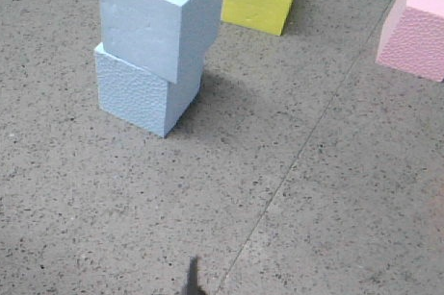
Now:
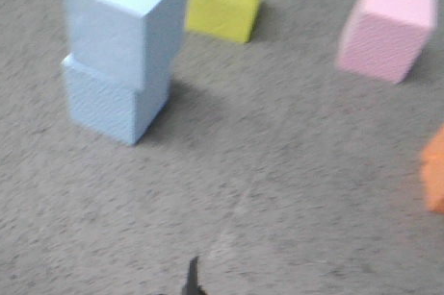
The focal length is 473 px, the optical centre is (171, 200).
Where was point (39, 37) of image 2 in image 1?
[69, 24]
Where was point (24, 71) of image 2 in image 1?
[54, 57]
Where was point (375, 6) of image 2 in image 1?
[416, 1]
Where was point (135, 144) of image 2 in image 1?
[166, 136]
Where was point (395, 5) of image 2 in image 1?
[442, 0]
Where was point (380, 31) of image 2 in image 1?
[425, 27]
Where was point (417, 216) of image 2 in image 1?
out of view
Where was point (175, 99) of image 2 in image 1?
[207, 91]
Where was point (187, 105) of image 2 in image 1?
[220, 97]
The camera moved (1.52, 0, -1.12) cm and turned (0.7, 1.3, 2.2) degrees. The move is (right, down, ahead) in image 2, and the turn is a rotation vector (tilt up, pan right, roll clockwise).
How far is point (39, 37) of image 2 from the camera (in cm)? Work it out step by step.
Same point in image 1: (69, 24)
Lens distortion: small
Corrected for the turn = (69, 24) rotated by (-0.7, -1.3, -2.2) degrees = (52, 34)
Parallax in x = 52 - 39 = 13 px
Pixels from centre = 52 - 171 = -119 px
Depth = (focal length × move right - pixels from centre × move ahead) / parallax = (473 × 1.52 - (-119) × (-1.12)) / 13 = (718.96 - 133.28) / 13 = 585.68 / 13 = 45.1 cm
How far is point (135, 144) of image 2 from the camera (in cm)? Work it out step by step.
Same point in image 1: (166, 136)
Lens distortion: small
Corrected for the turn = (166, 136) rotated by (-0.7, -1.3, -2.2) degrees = (153, 142)
Parallax in x = 153 - 135 = 18 px
Pixels from centre = 153 - 171 = -18 px
Depth = (focal length × move right - pixels from centre × move ahead) / parallax = (473 × 1.52 - (-18) × (-1.12)) / 18 = (718.96 - 20.16) / 18 = 698.8 / 18 = 38.8 cm
